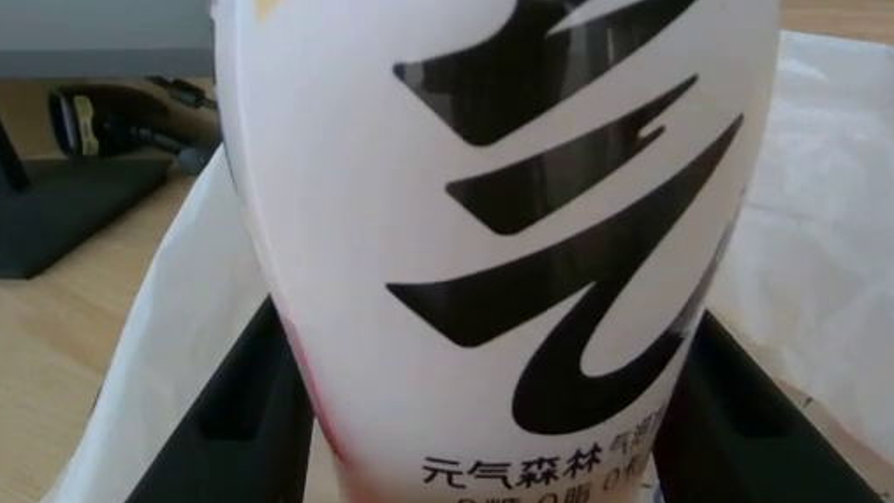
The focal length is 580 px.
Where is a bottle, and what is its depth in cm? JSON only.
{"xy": [495, 122], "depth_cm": 5.2}
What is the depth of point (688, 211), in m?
0.062
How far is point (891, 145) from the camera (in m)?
0.147
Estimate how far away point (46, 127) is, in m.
0.522
